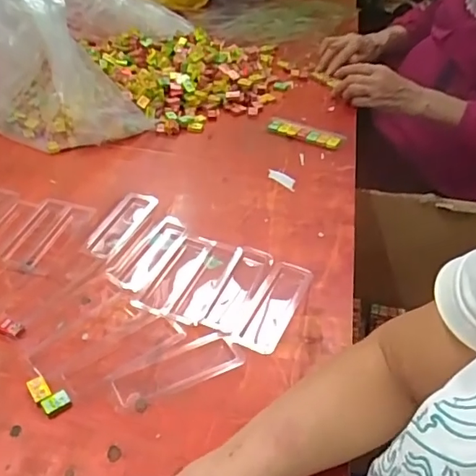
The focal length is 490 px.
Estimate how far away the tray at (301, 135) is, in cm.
82.2
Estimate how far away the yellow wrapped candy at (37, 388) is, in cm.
47.7
